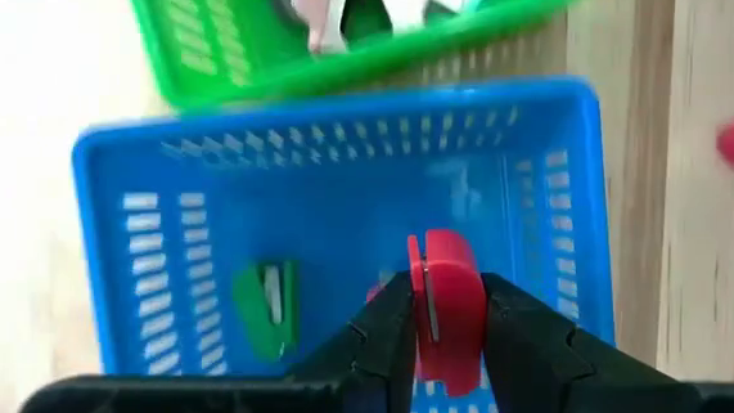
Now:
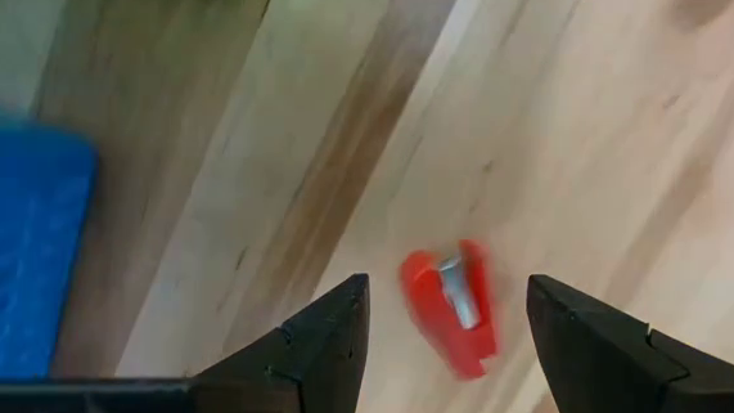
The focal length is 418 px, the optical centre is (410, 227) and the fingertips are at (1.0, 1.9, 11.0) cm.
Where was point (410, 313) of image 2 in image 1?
[731, 167]
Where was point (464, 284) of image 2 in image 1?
out of view
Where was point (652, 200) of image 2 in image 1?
out of view
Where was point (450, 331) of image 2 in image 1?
out of view
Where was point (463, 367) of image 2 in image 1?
out of view
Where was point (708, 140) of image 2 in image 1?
out of view
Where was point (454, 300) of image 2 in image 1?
out of view
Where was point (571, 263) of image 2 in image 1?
out of view
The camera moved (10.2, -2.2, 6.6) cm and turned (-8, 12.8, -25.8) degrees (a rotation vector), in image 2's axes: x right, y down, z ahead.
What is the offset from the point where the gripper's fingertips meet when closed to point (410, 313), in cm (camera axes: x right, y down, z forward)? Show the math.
Same point in image 1: (731, 167)
Lens distortion: small
Without the rotation = (731, 167) rotated by (8, -12.8, 25.8) degrees = (613, 230)
Shift in x = 613 − 410 = 203 px
Pixels from centre = 613 − 410 = 203 px
Depth = (focal length × move right − pixels from centre × move ahead) ÷ shift = (418 × 10.2 − 203 × 6.6) ÷ 203 = (4263.6 − 1339.8) ÷ 203 = 2923.8 ÷ 203 = 14.4 cm
Right of the camera = (x − centre x) × depth ÷ focal length = (410 − 410) × 14.4 ÷ 418 = 0.0 cm
Down from the camera = (y − centre y) × depth ÷ focal length = (313 − 227) × 14.4 ÷ 418 = 3.0 cm
Offset = (right, down, depth) − fingertips = (0.0, 3.0, 14.4) − (1.0, 1.9, 11.0) = (-1.0, 1.1, 3.4) cm
Between the fingers? no
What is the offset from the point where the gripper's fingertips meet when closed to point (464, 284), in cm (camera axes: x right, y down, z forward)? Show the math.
Same point in image 1: out of view, so can't triangulate
Estimated depth ≈ 12.2 cm
Right of the camera = (x − centre x) × depth ÷ focal length = (464 − 410) × 12.2 ÷ 418 = 1.6 cm
Down from the camera = (y − centre y) × depth ÷ focal length = (284 − 227) × 12.2 ÷ 418 = 1.7 cm
Offset = (right, down, depth) − fingertips = (1.6, 1.7, 12.2) − (1.0, 1.9, 11.0) = (0.6, -0.2, 1.2) cm
Between the fingers? maybe
